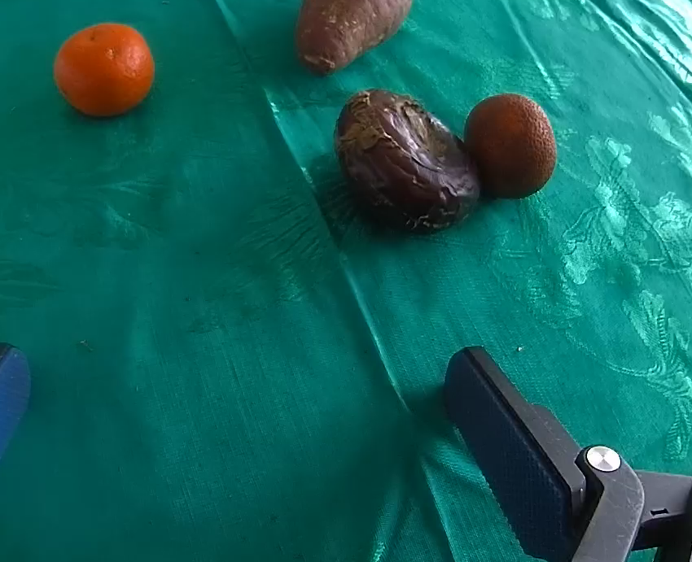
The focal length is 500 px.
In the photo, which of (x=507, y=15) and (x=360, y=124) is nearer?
(x=360, y=124)

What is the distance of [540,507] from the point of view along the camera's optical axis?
0.078 metres

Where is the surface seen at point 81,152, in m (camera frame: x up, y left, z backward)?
(0.039, 0.082, -0.137)

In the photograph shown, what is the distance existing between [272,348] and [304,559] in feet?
0.168

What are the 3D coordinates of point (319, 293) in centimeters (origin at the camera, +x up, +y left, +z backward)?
(-0.3, 0.7, -12.9)

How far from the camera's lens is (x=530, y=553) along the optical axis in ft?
0.254

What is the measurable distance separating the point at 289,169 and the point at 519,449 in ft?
0.334

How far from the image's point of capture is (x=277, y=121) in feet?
0.514

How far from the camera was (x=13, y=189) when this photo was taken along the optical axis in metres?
0.126

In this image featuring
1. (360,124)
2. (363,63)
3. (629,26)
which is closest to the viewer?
(360,124)

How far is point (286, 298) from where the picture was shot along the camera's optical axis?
0.127 m

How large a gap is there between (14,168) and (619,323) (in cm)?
19.7

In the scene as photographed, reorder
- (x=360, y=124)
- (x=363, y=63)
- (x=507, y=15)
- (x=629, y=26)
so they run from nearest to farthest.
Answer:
(x=360, y=124)
(x=363, y=63)
(x=507, y=15)
(x=629, y=26)

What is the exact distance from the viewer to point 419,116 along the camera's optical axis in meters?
0.138

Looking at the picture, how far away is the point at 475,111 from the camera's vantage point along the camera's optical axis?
142 mm

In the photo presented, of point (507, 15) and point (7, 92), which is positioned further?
point (507, 15)

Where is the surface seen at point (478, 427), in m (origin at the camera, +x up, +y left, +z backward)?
(-0.032, -0.030, -0.104)

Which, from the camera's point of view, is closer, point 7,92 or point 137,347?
point 137,347

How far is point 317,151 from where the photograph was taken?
0.152 meters

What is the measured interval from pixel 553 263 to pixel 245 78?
12.2 cm

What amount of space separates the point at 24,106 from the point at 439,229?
5.73 inches

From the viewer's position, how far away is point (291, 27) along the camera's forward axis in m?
0.185
